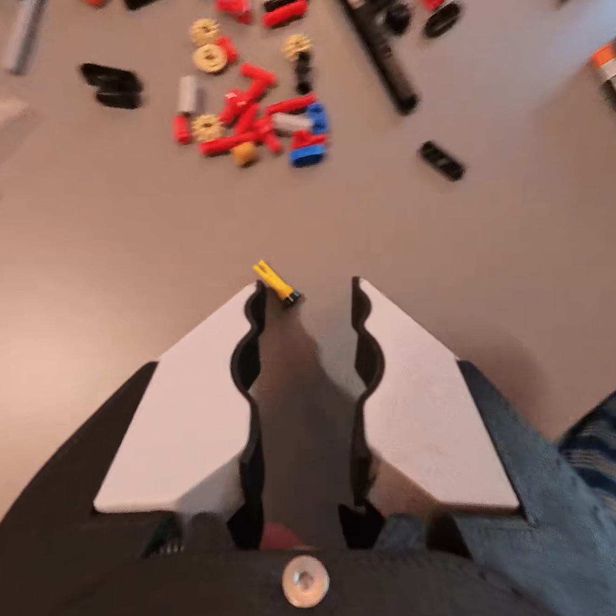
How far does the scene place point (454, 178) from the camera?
17.5 cm

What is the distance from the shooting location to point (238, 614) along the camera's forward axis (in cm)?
4.4

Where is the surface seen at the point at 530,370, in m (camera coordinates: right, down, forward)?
(0.099, 0.028, 0.165)

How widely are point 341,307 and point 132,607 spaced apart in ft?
0.413

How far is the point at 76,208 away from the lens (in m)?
0.153

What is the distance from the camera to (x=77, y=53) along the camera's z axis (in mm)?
165

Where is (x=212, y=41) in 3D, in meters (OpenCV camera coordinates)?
(-0.043, -0.119, 0.172)

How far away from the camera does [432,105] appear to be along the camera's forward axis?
184mm

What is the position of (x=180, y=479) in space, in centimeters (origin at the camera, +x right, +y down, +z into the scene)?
(-2.3, 3.1, 6.5)

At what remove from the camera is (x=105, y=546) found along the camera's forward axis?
0.055m

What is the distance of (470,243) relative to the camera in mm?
173

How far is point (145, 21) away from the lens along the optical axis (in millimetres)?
172

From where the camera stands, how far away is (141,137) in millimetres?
162
